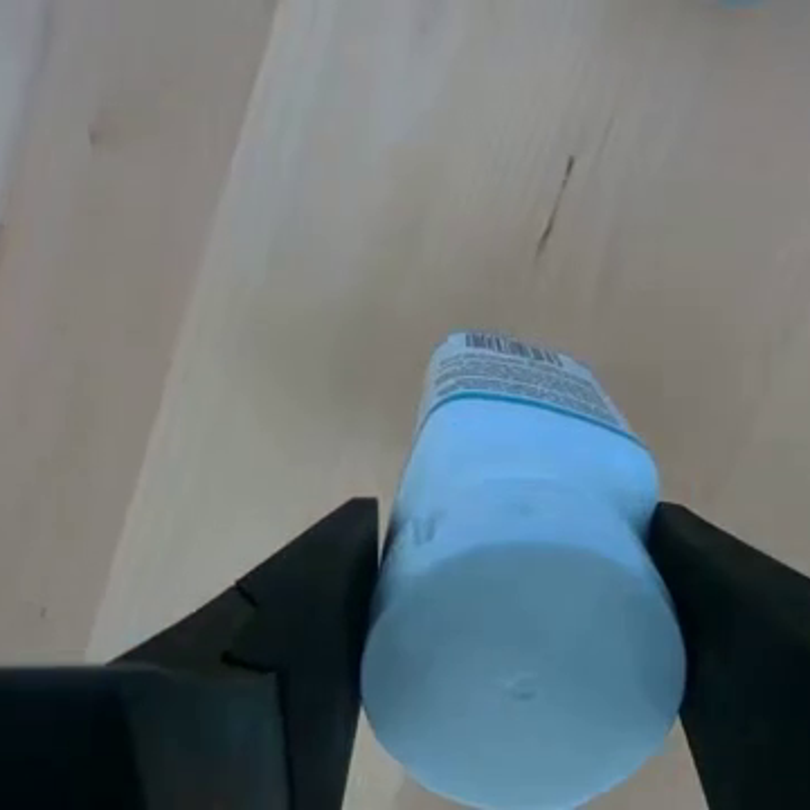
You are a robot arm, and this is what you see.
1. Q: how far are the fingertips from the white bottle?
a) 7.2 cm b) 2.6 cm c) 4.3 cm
b
